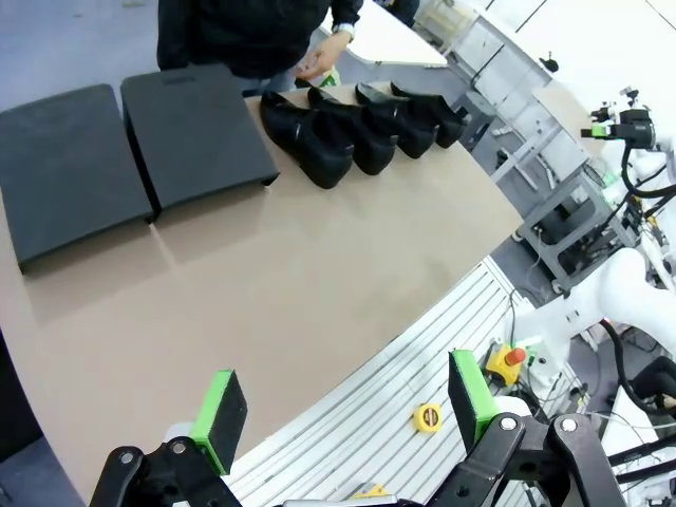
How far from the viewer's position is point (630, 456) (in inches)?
16.90

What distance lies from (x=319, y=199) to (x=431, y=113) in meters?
0.451

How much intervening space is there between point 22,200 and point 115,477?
497mm

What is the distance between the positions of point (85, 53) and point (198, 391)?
8.078ft

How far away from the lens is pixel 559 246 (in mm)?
2402

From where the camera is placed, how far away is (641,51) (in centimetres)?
228.8

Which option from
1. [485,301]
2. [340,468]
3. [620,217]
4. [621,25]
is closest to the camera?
[340,468]

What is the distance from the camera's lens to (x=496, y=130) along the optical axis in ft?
11.516

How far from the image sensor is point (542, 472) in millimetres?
88

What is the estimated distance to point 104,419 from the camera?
1.269 ft

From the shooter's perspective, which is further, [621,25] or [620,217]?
[621,25]

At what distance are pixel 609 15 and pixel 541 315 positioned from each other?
341.9cm

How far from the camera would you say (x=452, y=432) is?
0.756 meters

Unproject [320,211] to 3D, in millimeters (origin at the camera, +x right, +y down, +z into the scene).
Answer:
(-39, -89, 719)

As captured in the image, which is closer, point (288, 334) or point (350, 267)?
point (288, 334)

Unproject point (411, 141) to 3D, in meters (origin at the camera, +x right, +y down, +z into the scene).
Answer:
(0.173, -0.290, 0.900)

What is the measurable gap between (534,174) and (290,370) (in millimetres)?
3639

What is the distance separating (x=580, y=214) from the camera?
2.548 meters

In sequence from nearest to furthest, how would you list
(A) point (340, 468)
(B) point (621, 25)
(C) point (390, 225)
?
1. (A) point (340, 468)
2. (C) point (390, 225)
3. (B) point (621, 25)

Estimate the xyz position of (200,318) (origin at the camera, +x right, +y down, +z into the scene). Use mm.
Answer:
(-201, 85, 517)

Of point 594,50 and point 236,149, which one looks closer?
point 236,149

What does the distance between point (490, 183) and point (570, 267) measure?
75.92 inches

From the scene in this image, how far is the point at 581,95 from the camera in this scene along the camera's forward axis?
2941 millimetres
